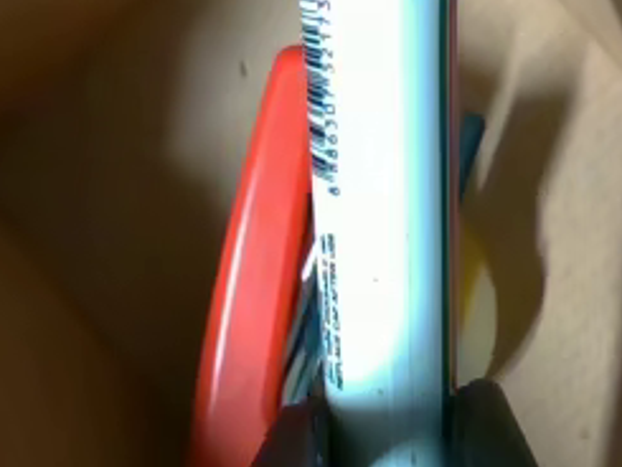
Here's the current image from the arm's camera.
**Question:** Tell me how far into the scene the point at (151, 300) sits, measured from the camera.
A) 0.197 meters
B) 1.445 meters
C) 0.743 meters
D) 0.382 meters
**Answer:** A)

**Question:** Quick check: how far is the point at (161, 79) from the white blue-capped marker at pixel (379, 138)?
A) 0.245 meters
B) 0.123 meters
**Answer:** B)

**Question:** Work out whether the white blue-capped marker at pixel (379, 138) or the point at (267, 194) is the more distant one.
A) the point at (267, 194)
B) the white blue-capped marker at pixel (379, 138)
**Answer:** A)

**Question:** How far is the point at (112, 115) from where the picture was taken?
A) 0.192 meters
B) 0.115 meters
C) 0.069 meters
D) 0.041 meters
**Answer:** A)

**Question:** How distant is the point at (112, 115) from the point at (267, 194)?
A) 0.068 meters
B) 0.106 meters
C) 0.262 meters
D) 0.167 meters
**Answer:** A)

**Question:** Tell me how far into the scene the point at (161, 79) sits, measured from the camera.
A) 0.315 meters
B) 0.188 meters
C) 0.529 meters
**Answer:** B)

